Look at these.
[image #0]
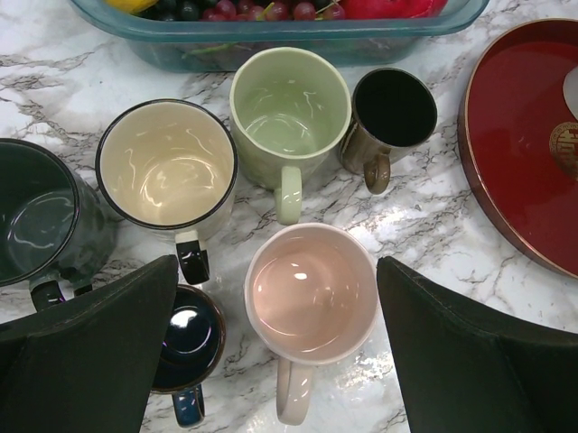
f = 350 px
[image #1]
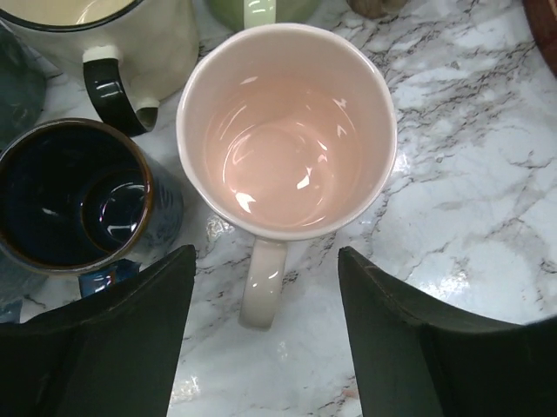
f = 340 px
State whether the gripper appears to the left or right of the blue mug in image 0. right
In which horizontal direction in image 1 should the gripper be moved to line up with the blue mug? left
